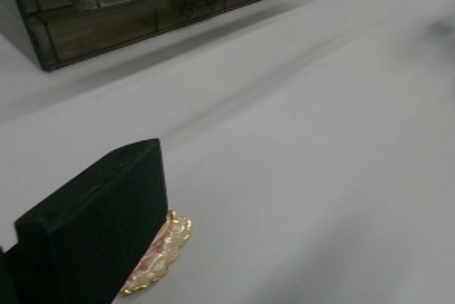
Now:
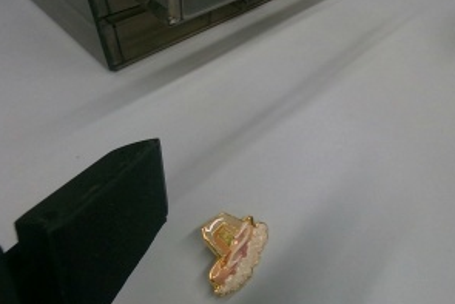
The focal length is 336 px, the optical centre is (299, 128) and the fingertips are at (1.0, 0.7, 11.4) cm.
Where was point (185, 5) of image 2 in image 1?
out of view
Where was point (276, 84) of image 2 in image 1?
[220, 87]
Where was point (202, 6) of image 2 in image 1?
out of view
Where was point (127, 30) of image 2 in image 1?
[61, 29]
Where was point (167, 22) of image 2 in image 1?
[81, 7]
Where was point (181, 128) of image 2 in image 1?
[111, 127]
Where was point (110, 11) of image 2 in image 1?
[40, 8]
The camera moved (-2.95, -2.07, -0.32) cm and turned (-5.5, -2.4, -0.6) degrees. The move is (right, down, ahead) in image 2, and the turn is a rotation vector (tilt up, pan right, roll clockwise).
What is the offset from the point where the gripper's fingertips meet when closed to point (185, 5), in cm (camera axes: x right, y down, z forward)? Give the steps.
Match in image 1: out of view, so can't triangulate
Estimated depth ≈ 14.4 cm
Right of the camera = (x - centre x) · depth / focal length = (185 - 299) · 14.4 / 336 = -4.9 cm
Down from the camera = (y - centre y) · depth / focal length = (5 - 128) · 14.4 / 336 = -5.3 cm
From the fingertips = (right, down, depth) - fingertips = (-4.9, -5.3, 14.4) - (1.0, 0.7, 11.4) = (-5.9, -6.0, 3.0) cm
Between the fingers? no
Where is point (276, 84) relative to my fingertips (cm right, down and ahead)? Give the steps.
Match in image 1: (220, 87)
Lens distortion: small
Without the rotation = (220, 87) rotated by (5.5, 2.4, 0.6) degrees = (234, 54)
Shift in x = 234 - 276 = -42 px
Pixels from centre = 234 - 299 = -65 px
Depth = (focal length · move right - pixels from centre · move ahead) / shift = (336 · (-2.95) - (-65) · (-0.32)) / (-42) = (-991.2 - 20.8) / (-42) = -1012 / (-42) = 24.1 cm
Right of the camera = (x - centre x) · depth / focal length = (276 - 299) · 24.1 / 336 = -1.6 cm
Down from the camera = (y - centre y) · depth / focal length = (84 - 128) · 24.1 / 336 = -3.2 cm
From the fingertips = (right, down, depth) - fingertips = (-1.6, -3.2, 24.1) - (1.0, 0.7, 11.4) = (-2.6, -3.9, 12.7) cm
Between the fingers? no
